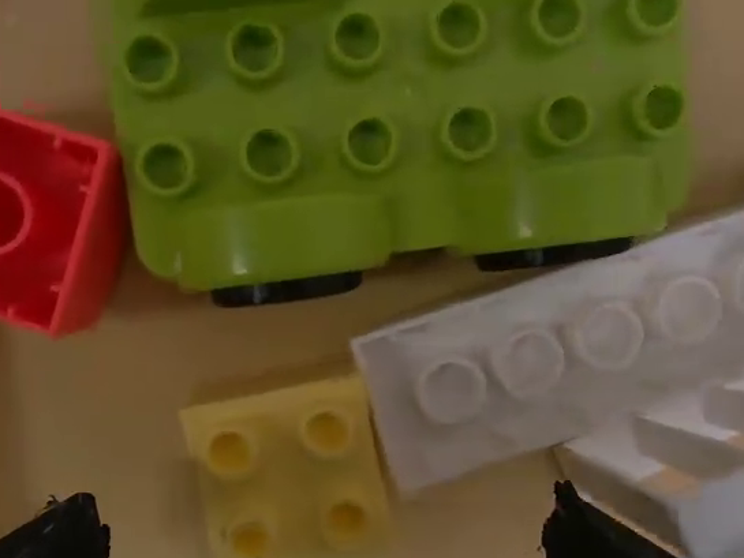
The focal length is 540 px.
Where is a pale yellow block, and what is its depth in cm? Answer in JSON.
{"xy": [296, 508], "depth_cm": 9.3}
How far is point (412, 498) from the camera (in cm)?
11.9
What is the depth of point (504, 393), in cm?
10.4
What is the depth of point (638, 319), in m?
0.103
